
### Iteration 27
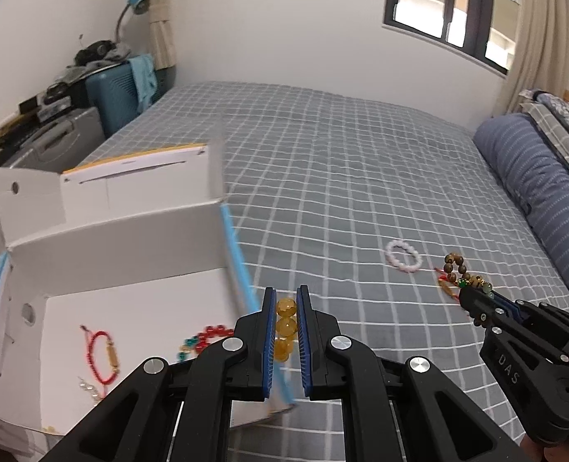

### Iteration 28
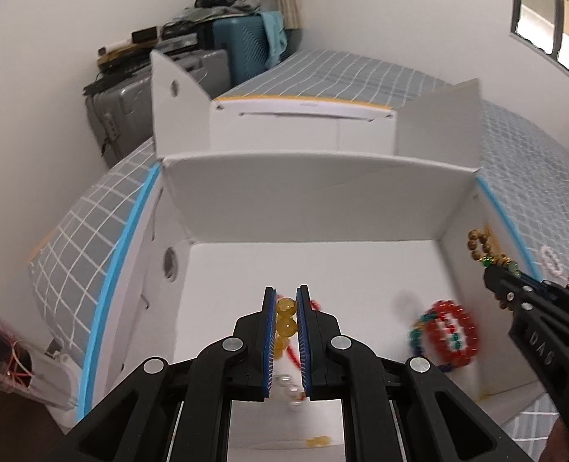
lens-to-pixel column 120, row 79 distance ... 48.7 cm
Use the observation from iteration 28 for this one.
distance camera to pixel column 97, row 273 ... 25.3 cm
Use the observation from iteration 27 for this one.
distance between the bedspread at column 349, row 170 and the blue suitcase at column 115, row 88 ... 90.3 cm
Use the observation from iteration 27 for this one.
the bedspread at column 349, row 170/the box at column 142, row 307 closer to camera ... the box
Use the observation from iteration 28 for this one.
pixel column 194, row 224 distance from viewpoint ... 26.5 cm
